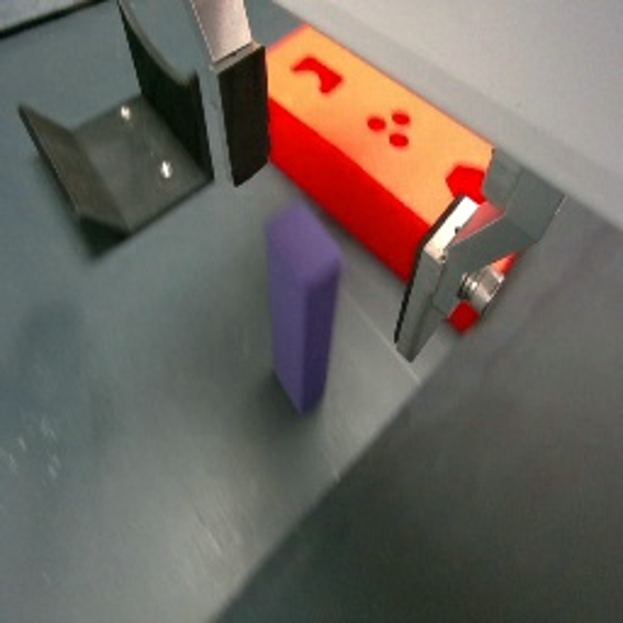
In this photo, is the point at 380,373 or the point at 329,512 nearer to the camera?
the point at 329,512

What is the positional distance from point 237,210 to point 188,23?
0.788 feet

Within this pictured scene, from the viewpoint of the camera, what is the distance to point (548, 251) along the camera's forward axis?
275 millimetres

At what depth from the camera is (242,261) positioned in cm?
28.7

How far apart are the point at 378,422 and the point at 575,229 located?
0.612 ft

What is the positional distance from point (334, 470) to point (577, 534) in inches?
4.85

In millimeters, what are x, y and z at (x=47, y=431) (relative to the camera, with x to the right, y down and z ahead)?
(-155, 55, 227)

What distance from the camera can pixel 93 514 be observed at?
209mm

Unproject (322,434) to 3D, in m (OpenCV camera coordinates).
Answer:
(0.011, 0.056, 0.232)

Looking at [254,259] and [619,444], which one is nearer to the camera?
[619,444]

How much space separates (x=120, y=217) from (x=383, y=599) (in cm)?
26.5

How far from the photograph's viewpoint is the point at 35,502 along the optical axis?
21.1 centimetres

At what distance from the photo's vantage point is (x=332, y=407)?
0.239 metres

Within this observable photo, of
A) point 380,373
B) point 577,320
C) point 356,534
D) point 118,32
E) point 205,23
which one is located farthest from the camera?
point 118,32

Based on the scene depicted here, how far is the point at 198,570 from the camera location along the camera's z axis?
198 mm

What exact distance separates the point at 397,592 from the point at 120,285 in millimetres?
234

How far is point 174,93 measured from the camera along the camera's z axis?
297 mm

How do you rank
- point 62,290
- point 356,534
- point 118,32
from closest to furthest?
1. point 356,534
2. point 62,290
3. point 118,32

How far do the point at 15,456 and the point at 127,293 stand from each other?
99mm

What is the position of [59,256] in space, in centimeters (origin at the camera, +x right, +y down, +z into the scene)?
(-18.5, -3.1, 28.5)

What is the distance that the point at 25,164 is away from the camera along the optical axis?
32.8 cm

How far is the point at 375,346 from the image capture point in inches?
10.16

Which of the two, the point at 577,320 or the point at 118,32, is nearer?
the point at 577,320
